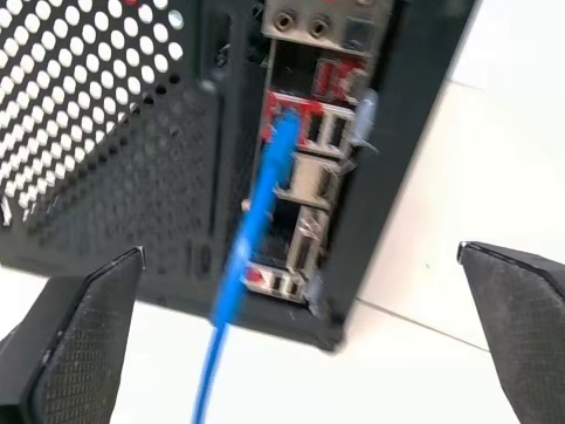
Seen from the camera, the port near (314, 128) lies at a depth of 6.9 inches.
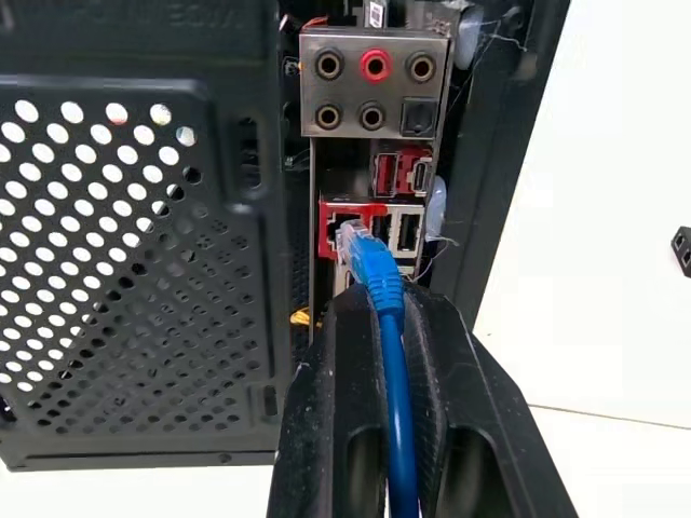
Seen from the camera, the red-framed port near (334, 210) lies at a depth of 5.3 inches.
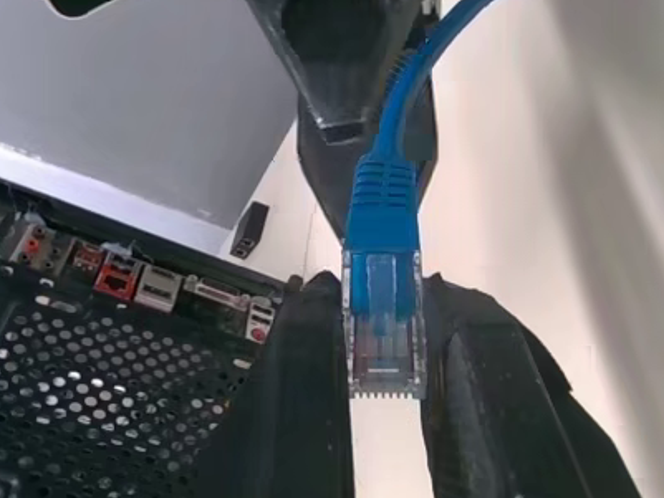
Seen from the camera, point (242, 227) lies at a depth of 25.1 inches.
